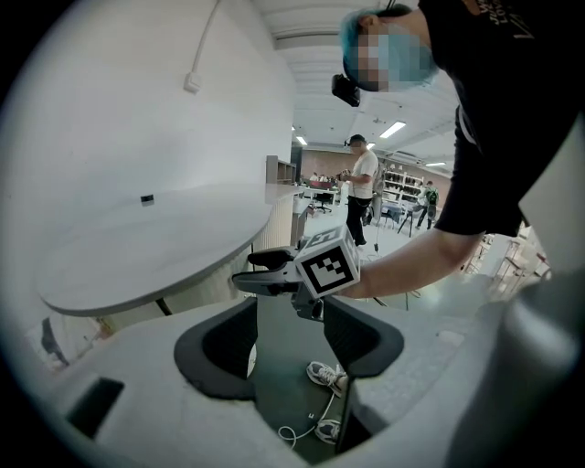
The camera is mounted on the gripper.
which farther the surface at (361, 319) vs the surface at (239, 225): surface at (239, 225)
farther from viewpoint the surface at (192, 153) vs the surface at (322, 173): surface at (322, 173)
true distance the surface at (259, 109) to the surface at (194, 144) (mm): 900
the surface at (226, 227) observed depth (mm): 202
distance from the surface at (226, 227) to the surface at (239, 225) (mm): 20
Distance (the surface at (192, 153), the surface at (322, 173)) (mm): 5208
sensor-to-surface at (259, 109) distance (mm): 1071
